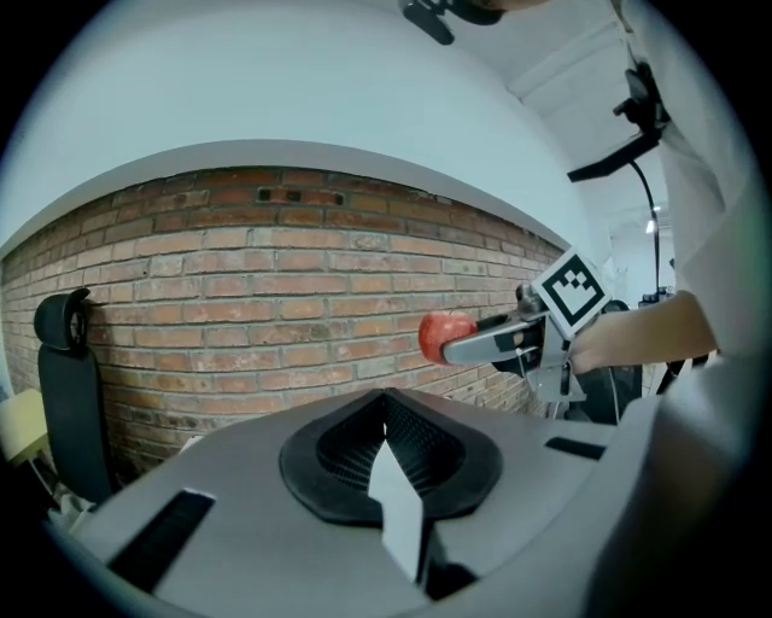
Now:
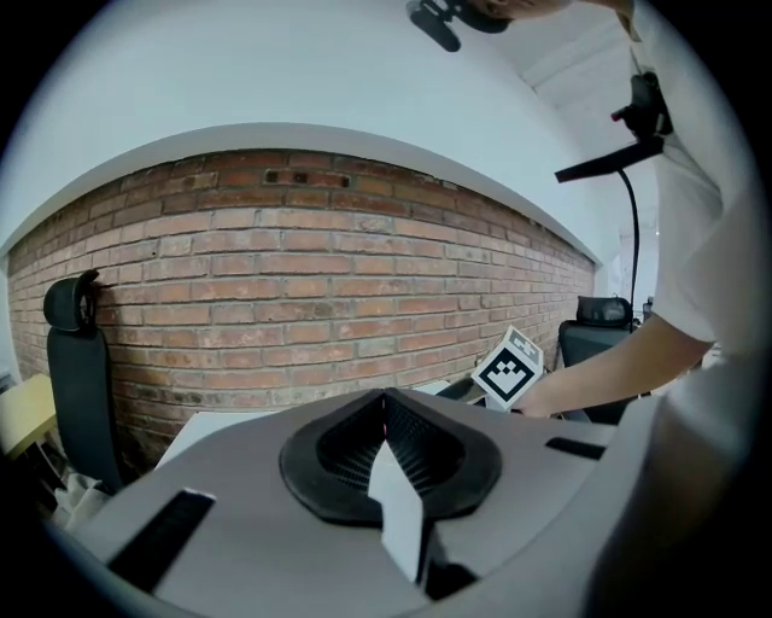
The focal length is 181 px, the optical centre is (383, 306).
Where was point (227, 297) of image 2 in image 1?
[220, 319]
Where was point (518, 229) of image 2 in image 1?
[512, 240]
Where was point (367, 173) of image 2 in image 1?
[361, 190]
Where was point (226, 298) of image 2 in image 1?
[219, 321]
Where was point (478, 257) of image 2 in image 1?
[474, 270]
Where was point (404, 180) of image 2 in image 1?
[398, 196]
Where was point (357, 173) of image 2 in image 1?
[351, 190]
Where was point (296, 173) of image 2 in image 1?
[288, 191]
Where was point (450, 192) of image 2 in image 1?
[444, 207]
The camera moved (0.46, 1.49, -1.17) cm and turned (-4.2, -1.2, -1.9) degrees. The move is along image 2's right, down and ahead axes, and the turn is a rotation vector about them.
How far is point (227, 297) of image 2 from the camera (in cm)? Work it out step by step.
In image 1: (220, 319)
Lens distortion: too large to triangulate
Estimated depth ≈ 36.1 cm
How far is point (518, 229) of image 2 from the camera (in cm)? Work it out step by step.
In image 1: (512, 240)
Lens distortion: too large to triangulate
Estimated depth ≈ 72.3 cm
